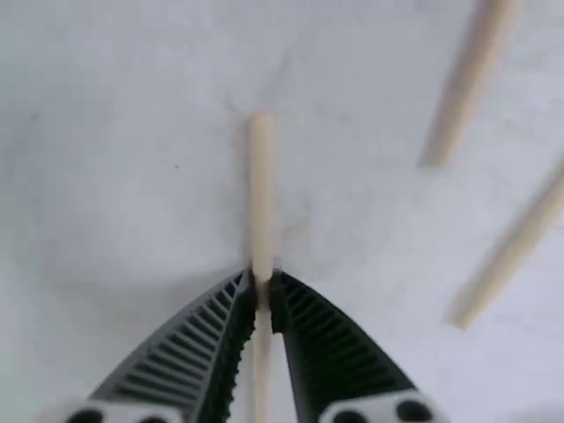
Let me know the depth of the spot at (263, 248). (in cm) No need to be exact. Answer in a sentence. I'd say 14 centimetres.
Let me know the depth of the spot at (79, 325). (in cm) No need to be exact. Answer in a sentence. I'd say 15 centimetres.
Let me know the depth of the held chopstick at (260, 194). (in cm) No need to be exact. Answer in a sentence. I'd say 13 centimetres.
Let me know the depth of the spot at (18, 162). (in cm) No need to be exact. Answer in a sentence. I'd say 12 centimetres.
Let me know the depth of the spot at (248, 238). (in cm) No need to be exact. Answer in a sentence. I'd say 14 centimetres.
